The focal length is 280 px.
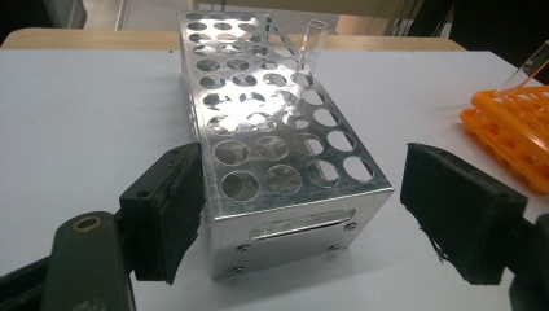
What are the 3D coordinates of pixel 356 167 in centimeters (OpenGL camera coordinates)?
(5.0, -0.7, -17.1)

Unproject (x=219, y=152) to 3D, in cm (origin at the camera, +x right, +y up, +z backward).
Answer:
(-3.0, 0.2, -15.6)

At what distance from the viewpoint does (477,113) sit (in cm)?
33.1

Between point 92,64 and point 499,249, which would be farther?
point 92,64

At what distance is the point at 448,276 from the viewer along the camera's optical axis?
8.17 inches

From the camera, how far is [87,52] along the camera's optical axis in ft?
1.096

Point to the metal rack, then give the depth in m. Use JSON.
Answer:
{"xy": [272, 156], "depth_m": 0.160}

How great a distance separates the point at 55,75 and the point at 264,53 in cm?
23.0

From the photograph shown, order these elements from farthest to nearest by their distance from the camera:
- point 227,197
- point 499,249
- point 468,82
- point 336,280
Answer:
point 468,82, point 336,280, point 227,197, point 499,249

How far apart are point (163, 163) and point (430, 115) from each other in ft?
1.191

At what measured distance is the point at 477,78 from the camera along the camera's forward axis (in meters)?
0.458

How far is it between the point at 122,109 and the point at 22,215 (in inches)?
4.90

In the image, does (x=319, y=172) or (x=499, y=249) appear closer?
(x=499, y=249)

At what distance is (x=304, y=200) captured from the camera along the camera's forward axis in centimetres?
14.3

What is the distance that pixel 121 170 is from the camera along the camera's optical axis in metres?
0.226

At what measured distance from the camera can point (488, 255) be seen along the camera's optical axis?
69 millimetres

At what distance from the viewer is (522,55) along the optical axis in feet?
3.362

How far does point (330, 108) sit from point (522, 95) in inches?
11.32
